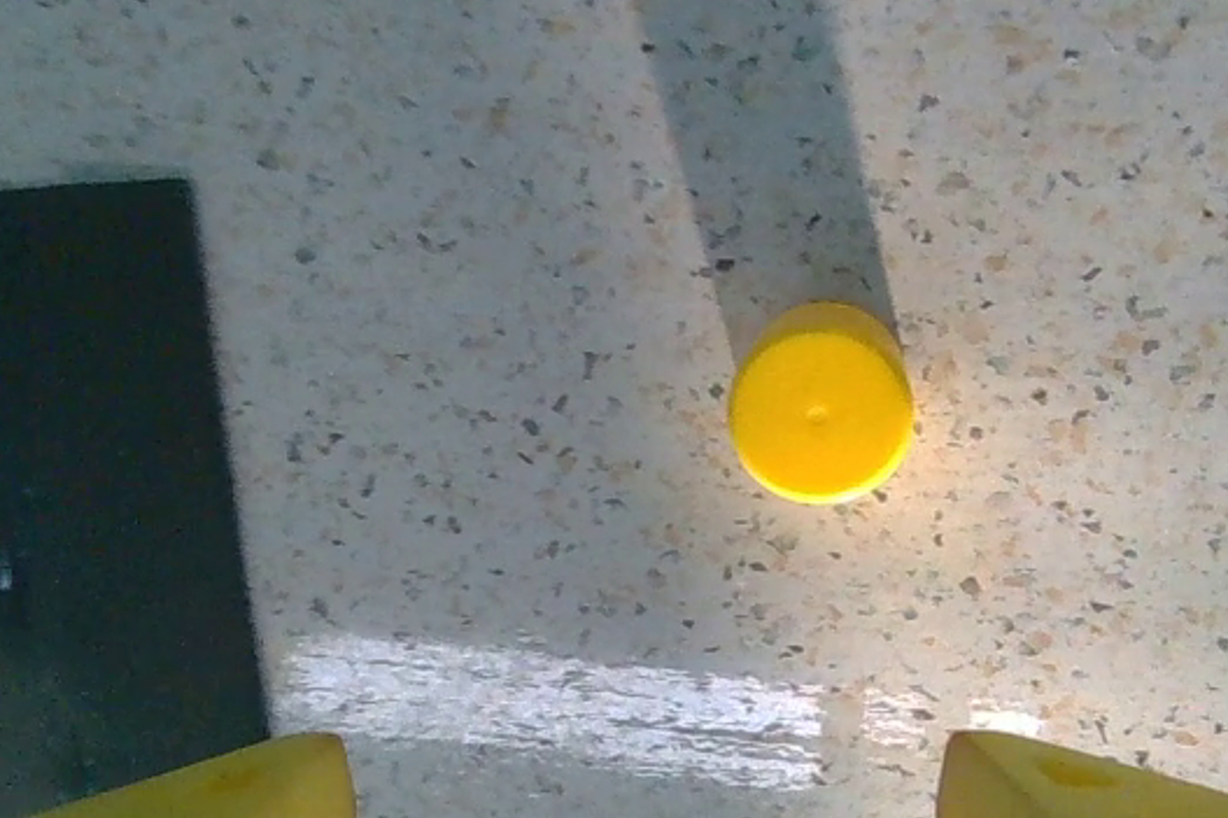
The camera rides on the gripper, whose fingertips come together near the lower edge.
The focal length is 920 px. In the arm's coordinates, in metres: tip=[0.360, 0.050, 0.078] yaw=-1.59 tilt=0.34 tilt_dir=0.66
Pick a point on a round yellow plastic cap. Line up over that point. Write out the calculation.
Round yellow plastic cap: pixel (821, 395)
Spot straight below the gripper: (726, 567)
Gap right in the image: about 0.015 m
Gap up in the image: about 0.033 m
Image right, in the arm's axes = (cos(yaw), sin(yaw)) = (cos(-1.59), sin(-1.59)) = (-0.019, -1.000)
Image up, in the arm's axes = (-sin(yaw), cos(yaw)) = (1.000, -0.019)
Move = gap right * image right + gap up * image up = 0.015 * (-0.019, -1.000) + 0.033 * (1.000, -0.019) = (0.033, -0.016) m
Target = tip + move = (0.360, 0.050) + (0.033, -0.016) = (0.393, 0.034) m
Length of the move = sqrt(0.033^2 + (-0.016)^2) = 0.037 m
Lined up before the move (within 0.02 m)? 0.037 >= 0.02, so no
